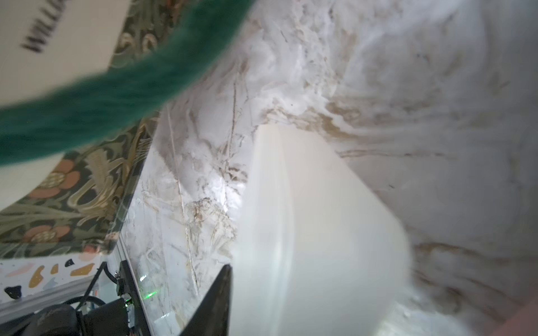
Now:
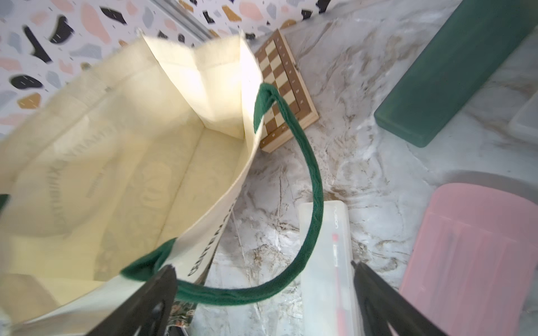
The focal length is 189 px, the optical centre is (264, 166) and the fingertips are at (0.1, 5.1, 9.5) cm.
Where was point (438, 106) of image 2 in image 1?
out of view
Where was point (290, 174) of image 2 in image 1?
[251, 77]
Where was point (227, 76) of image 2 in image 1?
out of view
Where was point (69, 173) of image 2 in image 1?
out of view
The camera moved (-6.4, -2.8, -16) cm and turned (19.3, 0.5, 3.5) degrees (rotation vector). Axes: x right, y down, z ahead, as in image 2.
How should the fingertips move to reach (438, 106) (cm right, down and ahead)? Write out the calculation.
Same point in image 1: out of view, so can't triangulate
Depth ≈ 21.3 cm
Right of the camera ≈ 19.7 cm
Down from the camera ≈ -6.3 cm
Offset = (right, down, depth) − fingertips = (19.7, -6.3, 21.3) − (0.1, 5.1, 9.5) = (19.6, -11.4, 11.8) cm
Between the fingers? no
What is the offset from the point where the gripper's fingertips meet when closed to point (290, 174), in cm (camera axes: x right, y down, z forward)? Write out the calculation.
Same point in image 1: (251, 77)
Lens distortion: small
With the camera's turn undone = (251, 77) rotated by (-19.3, -0.5, -3.5) degrees = (247, 147)
Parallax in x = 247 − 290 = -43 px
Pixels from centre = 247 − 264 = -17 px
Depth = (focal length × move right − pixels from centre × move ahead) / parallax = (189 × (-6.4) − (-17) × (-16)) / (-43) = (-1209.6 − 272) / (-43) = -1481.6 / (-43) = 34.5 cm
Right of the camera = (x − centre x) × depth / focal length = (290 − 264) × 34.5 / 189 = 4.7 cm
Down from the camera = (y − centre y) × depth / focal length = (174 − 166) × 34.5 / 189 = 1.5 cm
Offset = (right, down, depth) − fingertips = (4.7, 1.5, 34.5) − (0.1, 5.1, 9.5) = (4.6, -3.6, 25.0) cm
Between the fingers? no
